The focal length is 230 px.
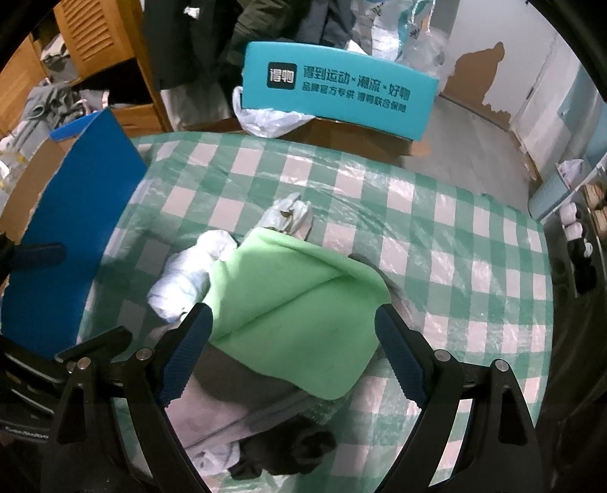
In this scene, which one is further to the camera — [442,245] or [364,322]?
[442,245]

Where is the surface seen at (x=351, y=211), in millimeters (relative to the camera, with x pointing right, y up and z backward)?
(60, 36, -239)

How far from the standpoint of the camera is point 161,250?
0.22m

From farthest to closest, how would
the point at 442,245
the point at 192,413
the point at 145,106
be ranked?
the point at 145,106 → the point at 442,245 → the point at 192,413

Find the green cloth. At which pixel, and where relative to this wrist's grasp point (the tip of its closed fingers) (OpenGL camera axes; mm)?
(296, 303), offset (1, 1, -11)

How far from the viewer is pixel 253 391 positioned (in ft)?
0.41

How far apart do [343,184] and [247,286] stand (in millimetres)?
160

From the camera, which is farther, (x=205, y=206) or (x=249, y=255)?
(x=205, y=206)

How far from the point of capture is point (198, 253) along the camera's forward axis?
0.18 meters

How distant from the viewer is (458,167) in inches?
30.27

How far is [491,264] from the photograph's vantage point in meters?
0.21

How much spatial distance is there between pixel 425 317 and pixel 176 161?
0.34 metres

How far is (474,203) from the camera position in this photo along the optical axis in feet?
0.74

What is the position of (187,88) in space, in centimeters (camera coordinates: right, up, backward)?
(-32.4, 47.7, -54.3)

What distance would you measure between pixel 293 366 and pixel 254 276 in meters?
0.06

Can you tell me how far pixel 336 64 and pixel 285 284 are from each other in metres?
0.36

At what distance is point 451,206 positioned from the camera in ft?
0.76

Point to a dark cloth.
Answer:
[288,451]

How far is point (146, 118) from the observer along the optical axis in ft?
2.12
